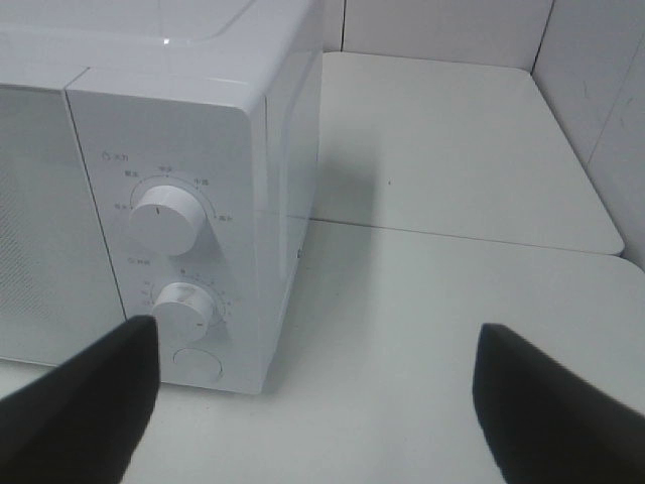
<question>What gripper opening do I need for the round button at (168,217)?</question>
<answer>Something like 3.4cm.</answer>
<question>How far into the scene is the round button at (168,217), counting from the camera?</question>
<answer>Roughly 26.4cm from the viewpoint.</answer>
